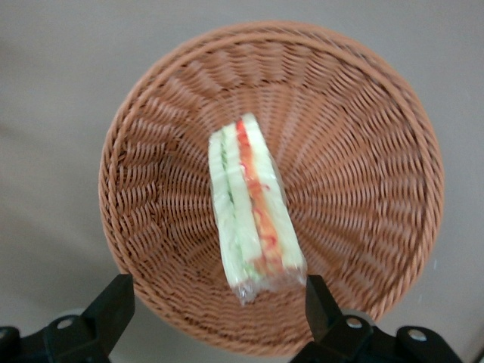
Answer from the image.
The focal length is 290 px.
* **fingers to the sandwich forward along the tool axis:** 1.7 in
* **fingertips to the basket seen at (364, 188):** 5.0 in right, then 1.1 in up, then 4.9 in forward
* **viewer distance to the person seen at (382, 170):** person not visible
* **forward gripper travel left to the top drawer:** top drawer not found
